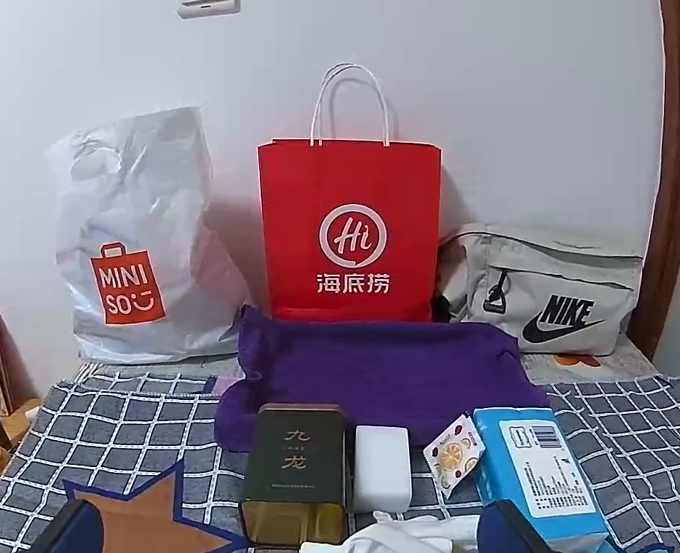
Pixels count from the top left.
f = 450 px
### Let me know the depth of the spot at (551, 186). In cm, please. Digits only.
69.6

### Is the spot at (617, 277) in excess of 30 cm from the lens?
Yes

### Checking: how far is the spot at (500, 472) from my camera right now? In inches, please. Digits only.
13.0

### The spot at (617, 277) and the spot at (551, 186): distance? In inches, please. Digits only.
7.3

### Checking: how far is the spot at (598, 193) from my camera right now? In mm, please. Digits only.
704

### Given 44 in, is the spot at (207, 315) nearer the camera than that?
Yes

